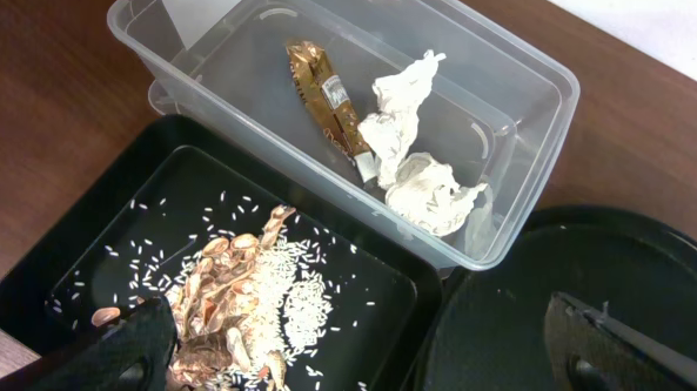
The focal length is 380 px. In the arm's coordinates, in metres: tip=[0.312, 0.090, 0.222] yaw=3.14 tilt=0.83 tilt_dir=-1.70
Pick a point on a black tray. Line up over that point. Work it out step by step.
Black tray: pixel (178, 166)
Where the gripper would land: (321, 323)
Offset right in the image ~ -0.131 m
Offset up in the image ~ 0.128 m
Image right, in the arm's axes = (cos(yaw), sin(yaw)) = (cos(3.14), sin(3.14)) = (-1.000, 0.002)
Image up, in the arm's axes = (-sin(yaw), cos(yaw)) = (-0.002, -1.000)
Move = offset right * image right + offset up * image up = -0.131 * (-1.000, 0.002) + 0.128 * (-0.002, -1.000) = (0.131, -0.128) m
Target = tip + move = (0.312, 0.090) + (0.131, -0.128) = (0.443, -0.038) m
Length of the move = sqrt(0.131**2 + (-0.128)**2) = 0.183 m
Lined up before the move (within 0.02 m)? 0.183 >= 0.02, so no
